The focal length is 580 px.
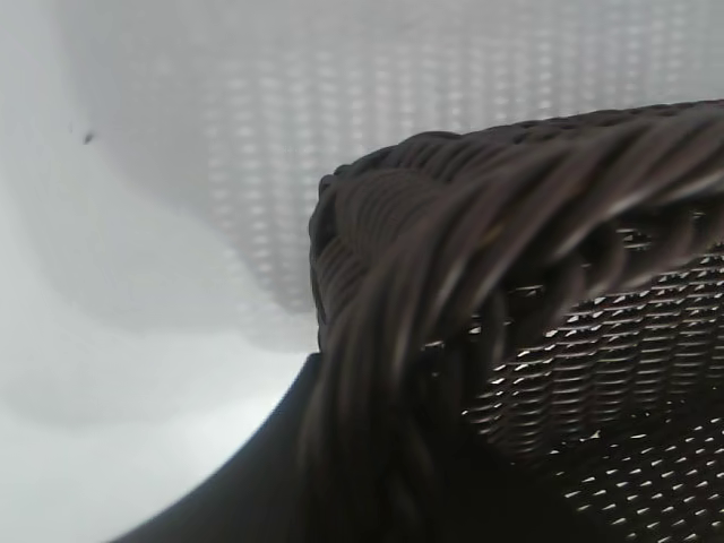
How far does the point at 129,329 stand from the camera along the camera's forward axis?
0.227 m

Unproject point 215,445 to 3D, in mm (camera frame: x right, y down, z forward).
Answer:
(-69, 85, 263)

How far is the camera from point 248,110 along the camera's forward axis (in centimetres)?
21.1

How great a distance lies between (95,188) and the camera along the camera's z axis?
203mm

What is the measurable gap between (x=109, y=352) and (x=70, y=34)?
0.115m

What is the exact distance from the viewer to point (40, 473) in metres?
0.235

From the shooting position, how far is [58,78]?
187 mm

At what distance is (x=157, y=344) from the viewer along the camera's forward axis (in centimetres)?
23.3

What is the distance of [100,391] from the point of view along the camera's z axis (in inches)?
9.13

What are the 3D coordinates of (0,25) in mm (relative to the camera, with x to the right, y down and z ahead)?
(-110, -69, 176)

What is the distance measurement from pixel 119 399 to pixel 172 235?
73 mm

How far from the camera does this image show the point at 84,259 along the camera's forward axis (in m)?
0.211

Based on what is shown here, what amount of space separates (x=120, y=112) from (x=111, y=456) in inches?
5.58

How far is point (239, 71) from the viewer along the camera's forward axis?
206 mm

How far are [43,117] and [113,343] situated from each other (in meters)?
0.087

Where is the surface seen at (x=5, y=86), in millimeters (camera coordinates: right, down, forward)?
(-112, -52, 182)

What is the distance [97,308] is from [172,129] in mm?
73

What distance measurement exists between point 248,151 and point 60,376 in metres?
0.111
